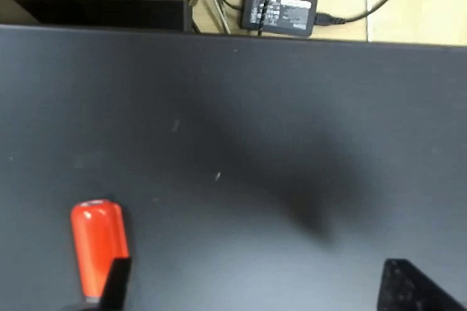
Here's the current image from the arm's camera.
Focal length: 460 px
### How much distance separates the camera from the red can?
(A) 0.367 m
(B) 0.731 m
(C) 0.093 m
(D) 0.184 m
D

